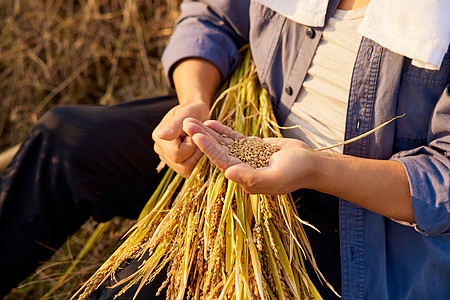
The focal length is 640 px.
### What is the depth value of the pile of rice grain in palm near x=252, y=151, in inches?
Estimated at 33.5in.

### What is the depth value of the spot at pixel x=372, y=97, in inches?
Estimated at 34.8in.

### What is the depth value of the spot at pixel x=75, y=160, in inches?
Estimated at 39.6in.

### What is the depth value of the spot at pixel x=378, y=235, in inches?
Estimated at 35.8in.

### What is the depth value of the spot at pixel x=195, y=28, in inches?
Estimated at 42.4in.

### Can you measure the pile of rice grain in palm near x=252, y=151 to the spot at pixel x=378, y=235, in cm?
22.6cm or so.

